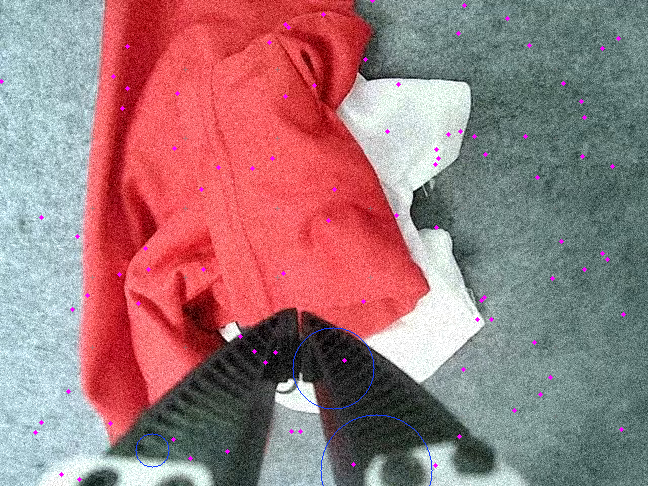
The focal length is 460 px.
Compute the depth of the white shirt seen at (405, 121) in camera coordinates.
The depth is 21.2 cm.
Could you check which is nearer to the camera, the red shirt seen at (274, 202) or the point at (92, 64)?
Going with the red shirt seen at (274, 202).
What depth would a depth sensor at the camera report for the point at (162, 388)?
Estimated at 22.2 cm.
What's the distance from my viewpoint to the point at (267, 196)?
Roughly 18.6 cm from the viewpoint.
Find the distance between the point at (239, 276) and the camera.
Approximately 19.8 cm.
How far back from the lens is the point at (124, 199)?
The camera is 20.5 cm from the point at (124, 199).
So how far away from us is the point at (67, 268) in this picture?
Roughly 27.9 cm.
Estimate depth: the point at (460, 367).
Somewhere near 25.3 cm.
